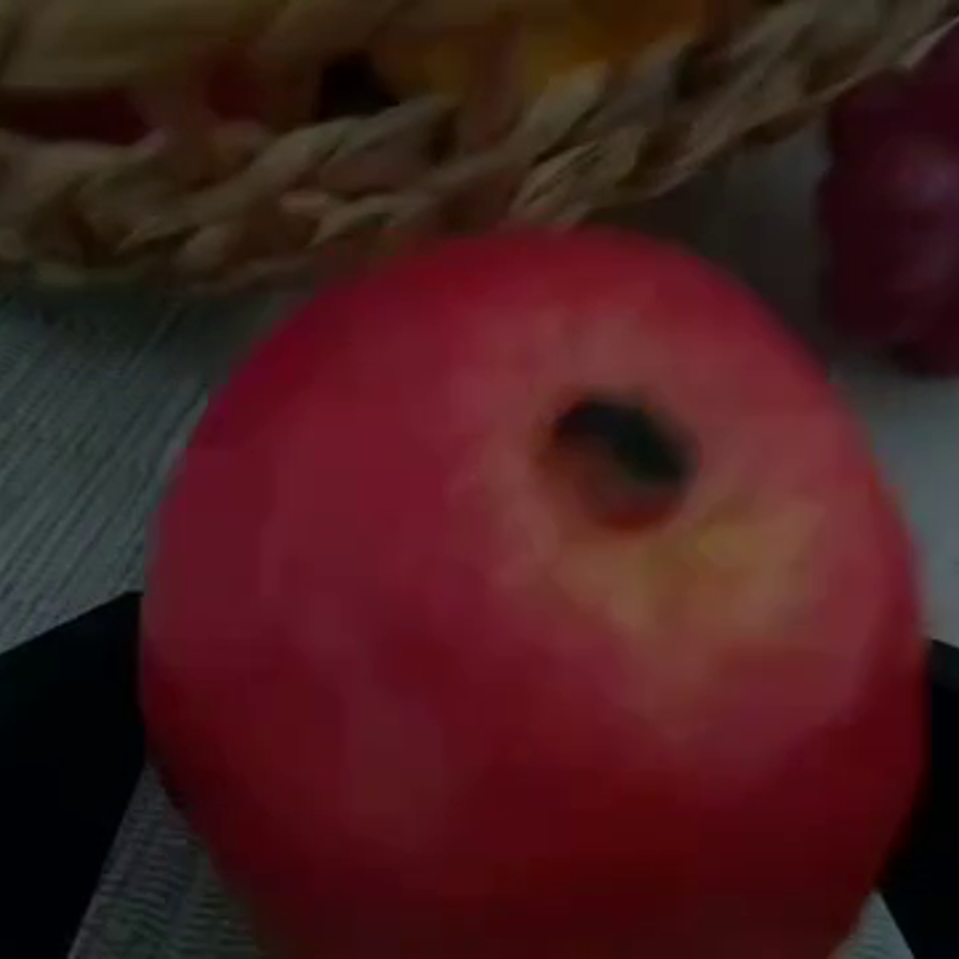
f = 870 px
How far is the apple at [534, 600] from where the picture was taken? Use m. Number only. 0.063
